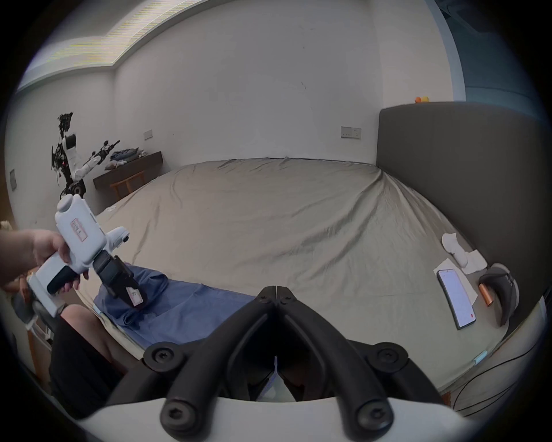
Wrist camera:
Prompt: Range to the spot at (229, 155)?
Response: Approx. 143.6 centimeters.

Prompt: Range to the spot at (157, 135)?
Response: Approx. 139.1 centimeters.

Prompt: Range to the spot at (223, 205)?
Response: Approx. 62.0 centimeters.

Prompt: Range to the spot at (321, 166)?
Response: Approx. 108.5 centimeters.

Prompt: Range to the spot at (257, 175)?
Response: Approx. 93.0 centimeters.

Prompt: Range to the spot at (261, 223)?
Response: Approx. 49.2 centimeters.

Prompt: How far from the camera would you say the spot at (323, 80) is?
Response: Approx. 95.4 centimeters.

